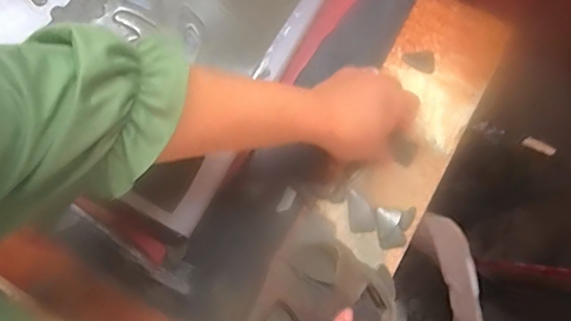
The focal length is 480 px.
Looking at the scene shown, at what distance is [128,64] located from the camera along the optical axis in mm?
271

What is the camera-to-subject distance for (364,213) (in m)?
0.451

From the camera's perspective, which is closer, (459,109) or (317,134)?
(317,134)

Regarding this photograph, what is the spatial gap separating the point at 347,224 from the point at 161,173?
177 mm

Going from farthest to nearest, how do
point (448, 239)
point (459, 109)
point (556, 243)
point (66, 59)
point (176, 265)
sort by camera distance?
point (556, 243) > point (448, 239) > point (459, 109) > point (176, 265) > point (66, 59)

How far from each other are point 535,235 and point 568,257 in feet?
0.337

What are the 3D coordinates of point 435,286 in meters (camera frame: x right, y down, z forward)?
(0.314, 0.265, 1.018)

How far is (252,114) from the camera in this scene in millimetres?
332

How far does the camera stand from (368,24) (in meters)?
0.506

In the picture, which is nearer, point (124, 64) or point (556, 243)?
point (124, 64)

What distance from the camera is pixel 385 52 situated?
500 millimetres

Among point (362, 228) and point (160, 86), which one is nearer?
point (160, 86)

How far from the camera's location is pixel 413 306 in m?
1.028

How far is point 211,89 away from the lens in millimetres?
310

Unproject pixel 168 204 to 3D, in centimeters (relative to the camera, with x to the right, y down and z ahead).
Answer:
(-9.7, 3.6, 38.9)

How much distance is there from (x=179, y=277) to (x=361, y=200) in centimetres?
18.4

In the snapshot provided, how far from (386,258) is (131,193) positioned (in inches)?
9.23

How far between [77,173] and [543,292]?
1.294 meters

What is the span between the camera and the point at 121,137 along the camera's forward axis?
275 mm

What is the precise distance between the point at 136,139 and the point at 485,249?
1.445m

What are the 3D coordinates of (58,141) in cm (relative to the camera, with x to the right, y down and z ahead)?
(-12.2, -1.0, 24.8)

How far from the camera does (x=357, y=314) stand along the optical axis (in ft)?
1.309

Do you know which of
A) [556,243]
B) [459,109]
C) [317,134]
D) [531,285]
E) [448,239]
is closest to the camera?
[317,134]
